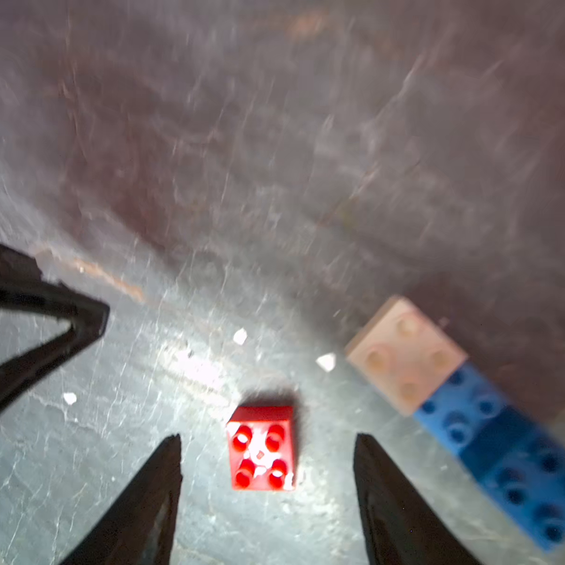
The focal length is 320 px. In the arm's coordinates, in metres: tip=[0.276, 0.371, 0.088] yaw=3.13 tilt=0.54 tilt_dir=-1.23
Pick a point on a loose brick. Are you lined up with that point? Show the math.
Loose brick: pixel (261, 447)
Where the gripper would land: (293, 383)
Gap right in the picture ≈ -0.014 m
Gap up in the picture ≈ -0.024 m
Picture right, in the arm's axes = (cos(yaw), sin(yaw)) = (cos(3.13), sin(3.13)) = (-1.000, 0.012)
Picture up, in the arm's axes = (-sin(yaw), cos(yaw)) = (-0.012, -1.000)
Move = gap right × picture right + gap up × picture up = -0.014 × (-1.000, 0.012) + (-0.024) × (-0.012, -1.000) = (0.014, 0.024) m
Goal = tip + move = (0.276, 0.371) + (0.014, 0.024) = (0.290, 0.395) m
Distance to move = √(0.014² + 0.024²) = 0.028 m
Lined up (within 0.02 m)? 0.028 ≥ 0.02, so no
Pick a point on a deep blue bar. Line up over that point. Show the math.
Deep blue bar: pixel (511, 449)
Where the gripper would land: (293, 383)
Gap right in the picture ≈ 0.085 m
Gap up in the picture ≈ -0.008 m
Picture right, in the arm's axes = (cos(yaw), sin(yaw)) = (cos(3.13), sin(3.13)) = (-1.000, 0.012)
Picture up, in the arm's axes = (-sin(yaw), cos(yaw)) = (-0.012, -1.000)
Move = gap right × picture right + gap up × picture up = 0.085 × (-1.000, 0.012) + (-0.008) × (-0.012, -1.000) = (-0.085, 0.009) m
Goal = tip + move = (0.276, 0.371) + (-0.085, 0.009) = (0.191, 0.380) m
Distance to move = √((-0.085)² + 0.009²) = 0.085 m
Lined up before the move (within 0.02 m)? 0.085 ≥ 0.02, so no
